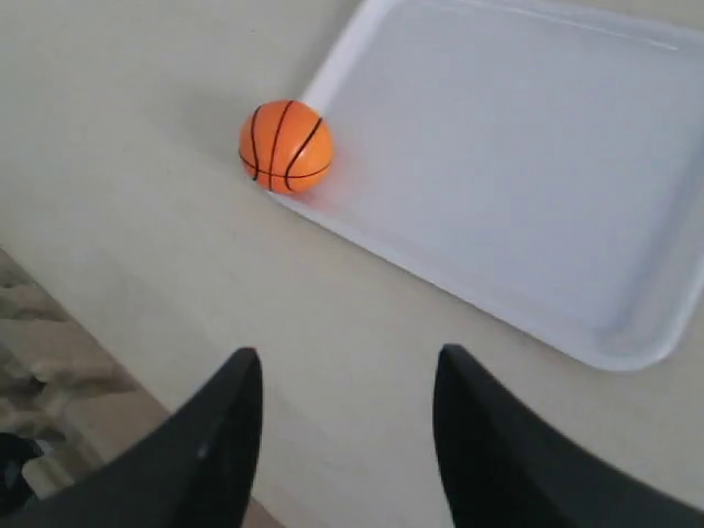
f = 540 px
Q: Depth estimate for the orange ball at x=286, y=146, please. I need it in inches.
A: 12.5
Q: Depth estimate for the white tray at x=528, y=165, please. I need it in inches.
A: 12.8
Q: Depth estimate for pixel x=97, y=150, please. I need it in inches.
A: 18.2
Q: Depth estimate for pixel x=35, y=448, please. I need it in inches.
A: 13.4
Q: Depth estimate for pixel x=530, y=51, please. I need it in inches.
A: 13.9
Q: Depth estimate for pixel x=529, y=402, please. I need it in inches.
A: 11.1
